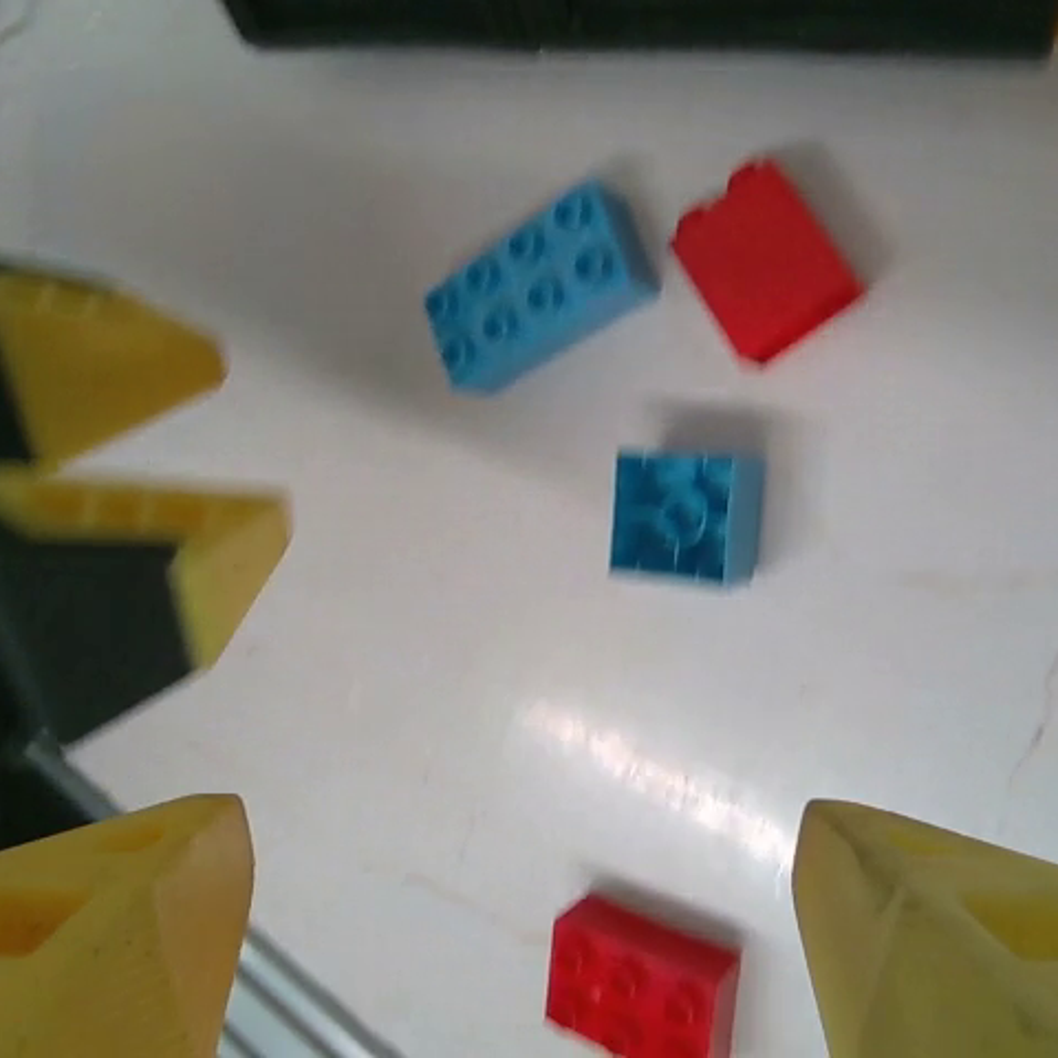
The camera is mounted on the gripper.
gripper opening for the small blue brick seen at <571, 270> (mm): 34
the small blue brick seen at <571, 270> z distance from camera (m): 0.23
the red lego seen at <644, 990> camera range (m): 0.23
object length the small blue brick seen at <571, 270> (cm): 6
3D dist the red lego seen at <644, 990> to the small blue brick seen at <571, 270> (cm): 19
